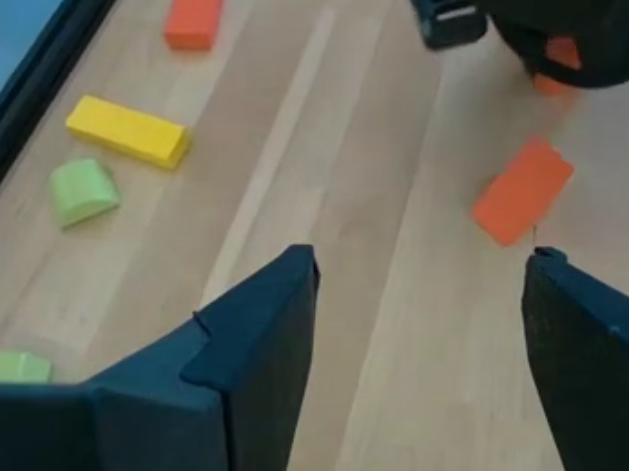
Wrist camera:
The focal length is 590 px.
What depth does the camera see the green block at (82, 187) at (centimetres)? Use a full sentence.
The green block at (82, 187) appears at a camera distance of 33.5 cm.
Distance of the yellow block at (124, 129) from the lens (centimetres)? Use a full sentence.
The camera is separated from the yellow block at (124, 129) by 35.5 cm.
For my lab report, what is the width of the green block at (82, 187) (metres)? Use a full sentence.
Width-wise, the green block at (82, 187) comes in at 0.032 m.
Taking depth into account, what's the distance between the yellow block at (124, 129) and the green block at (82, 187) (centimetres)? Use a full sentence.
The yellow block at (124, 129) and the green block at (82, 187) are 4.3 cm apart.
